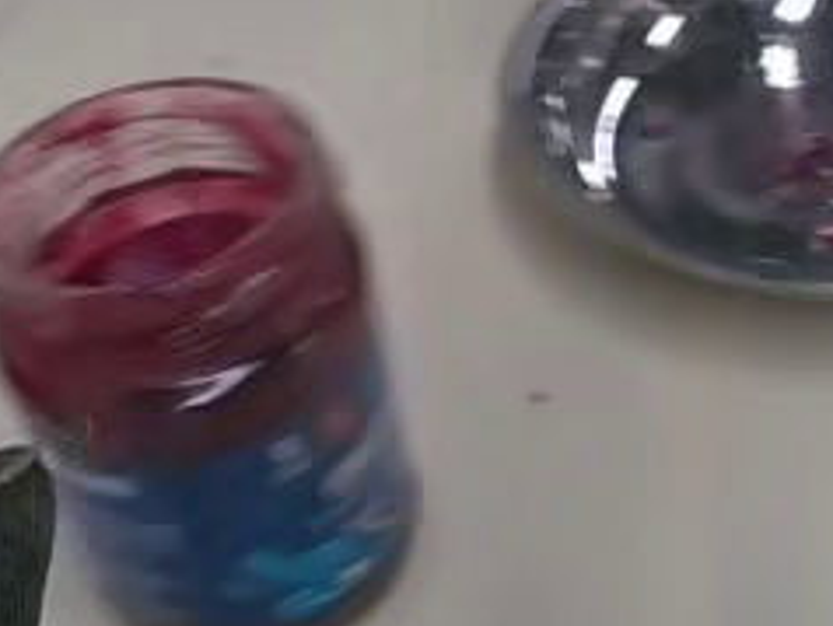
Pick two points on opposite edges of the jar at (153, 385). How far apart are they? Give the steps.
Real size ≈ 5.1 cm
Edges: (30, 427), (375, 312)
Size in pixels = √((375 − 30)² + (427 − 312)²) = 364 px
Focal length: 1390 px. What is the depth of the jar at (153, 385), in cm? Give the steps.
Depth = focal length × real size ÷ size in pixels = 1390 × 5.1 ÷ 364 = 19.5 cm
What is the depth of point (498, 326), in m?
0.280
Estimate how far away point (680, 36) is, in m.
0.323
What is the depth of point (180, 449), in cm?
19.0
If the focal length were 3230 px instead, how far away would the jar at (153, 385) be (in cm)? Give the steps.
Depth = focal length × real size ÷ size in pixels = 3230 × 5.1 ÷ 364 = 45.3 cm
